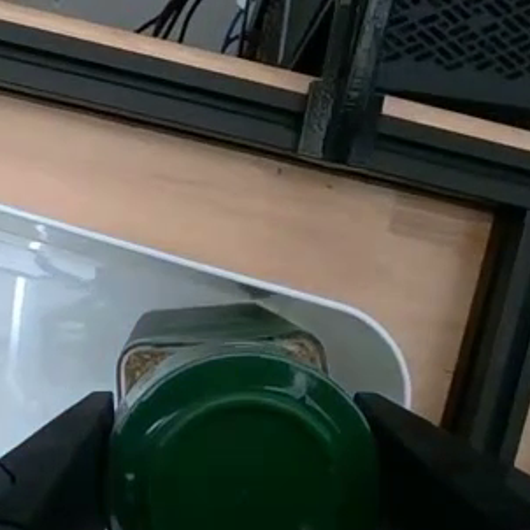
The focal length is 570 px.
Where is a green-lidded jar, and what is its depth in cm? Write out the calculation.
Pixel: (243, 462)
Endpoints: (109, 470), (374, 455)
Span in the image = √((374 - 109)² + (470 - 455)²) = 265 px
Actual span ≈ 4.0 cm
Depth = focal length · actual span / span in the image = 570 · 4.0 / 265 = 8.6 cm
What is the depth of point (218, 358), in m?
0.084
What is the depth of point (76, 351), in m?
0.211
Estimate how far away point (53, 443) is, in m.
0.081
